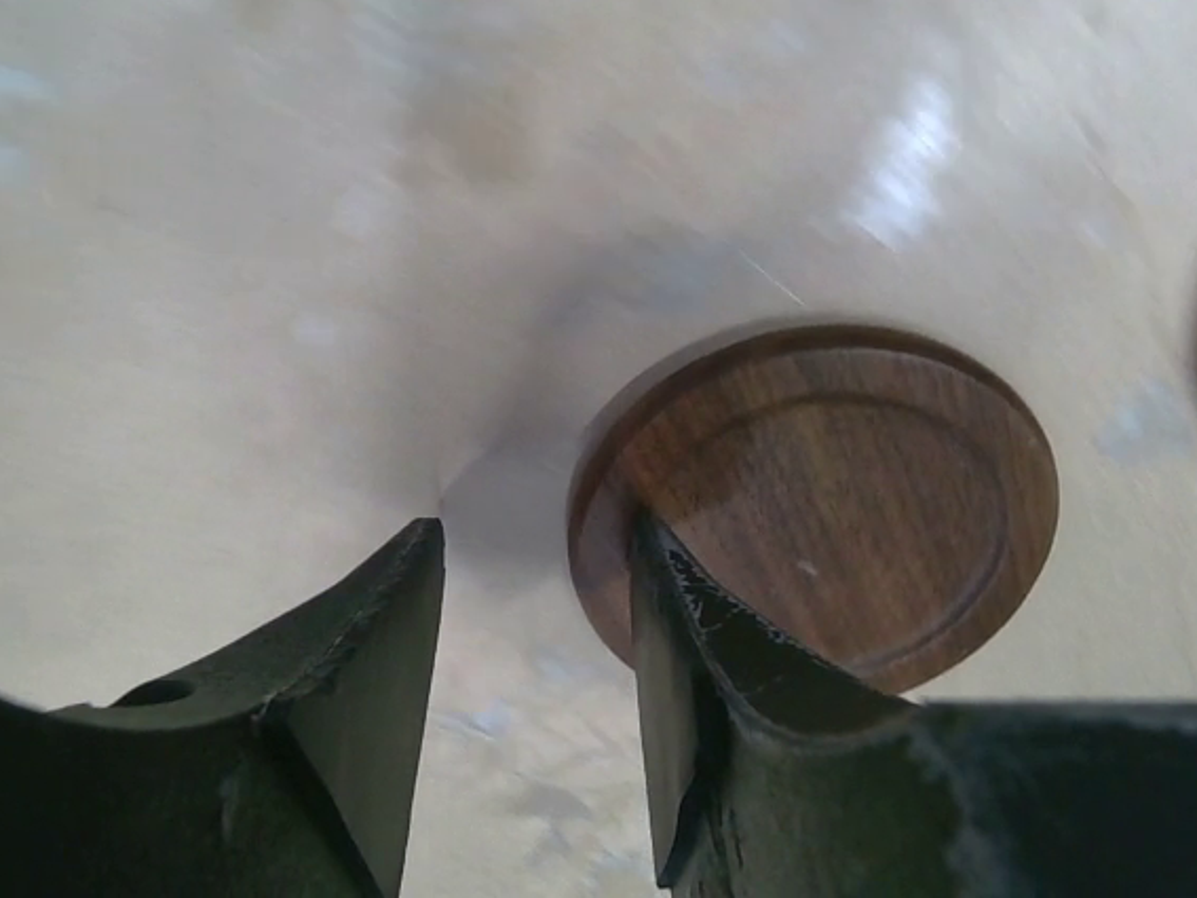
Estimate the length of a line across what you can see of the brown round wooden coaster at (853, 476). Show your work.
Real size ≈ 8.8 cm
Opposite edges: (578, 475), (1054, 529)
Apparent size = √((1054 - 578)² + (529 - 475)²) = 479 px
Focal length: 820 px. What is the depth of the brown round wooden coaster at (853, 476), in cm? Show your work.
Depth = focal length · real size / apparent size = 820 · 8.8 / 479 = 15.1 cm
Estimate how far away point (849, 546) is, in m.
0.149
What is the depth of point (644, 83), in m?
0.116
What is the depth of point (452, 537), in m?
0.158
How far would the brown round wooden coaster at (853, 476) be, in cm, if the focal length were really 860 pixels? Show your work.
Depth = focal length · real size / apparent size = 860 · 8.8 / 479 = 15.8 cm
